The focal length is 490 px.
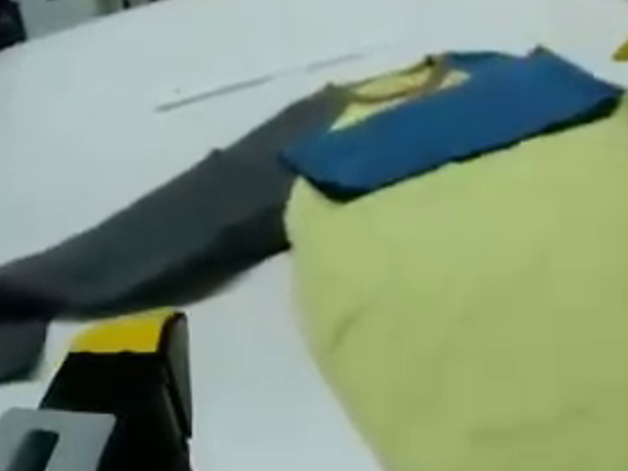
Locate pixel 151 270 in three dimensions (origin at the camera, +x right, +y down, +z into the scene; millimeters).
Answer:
(-110, 28, 315)

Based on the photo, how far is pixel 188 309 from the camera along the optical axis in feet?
0.966

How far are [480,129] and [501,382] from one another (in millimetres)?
234

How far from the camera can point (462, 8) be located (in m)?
0.642

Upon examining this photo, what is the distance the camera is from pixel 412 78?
0.461m

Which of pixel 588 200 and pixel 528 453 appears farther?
pixel 588 200

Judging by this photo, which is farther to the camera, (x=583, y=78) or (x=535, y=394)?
(x=583, y=78)

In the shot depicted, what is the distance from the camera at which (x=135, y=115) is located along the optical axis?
0.508m

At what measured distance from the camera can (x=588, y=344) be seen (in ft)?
0.713

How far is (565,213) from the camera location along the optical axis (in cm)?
29.1

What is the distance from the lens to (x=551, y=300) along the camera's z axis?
245 millimetres

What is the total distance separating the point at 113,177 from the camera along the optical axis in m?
0.416

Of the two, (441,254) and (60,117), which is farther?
(60,117)

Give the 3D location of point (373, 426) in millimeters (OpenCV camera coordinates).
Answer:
(22, 92, 220)

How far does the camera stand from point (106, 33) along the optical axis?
32.38 inches

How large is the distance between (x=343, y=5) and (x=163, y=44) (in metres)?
0.302

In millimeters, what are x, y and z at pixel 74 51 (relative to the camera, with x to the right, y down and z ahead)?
(-457, -284, 761)

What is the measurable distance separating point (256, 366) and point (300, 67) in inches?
15.19

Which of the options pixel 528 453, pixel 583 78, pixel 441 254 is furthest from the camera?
pixel 583 78

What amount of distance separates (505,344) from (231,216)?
0.203 meters

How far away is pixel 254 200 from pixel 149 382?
0.906ft

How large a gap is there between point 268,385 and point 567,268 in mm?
182

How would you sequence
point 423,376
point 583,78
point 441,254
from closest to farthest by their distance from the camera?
point 423,376 < point 441,254 < point 583,78
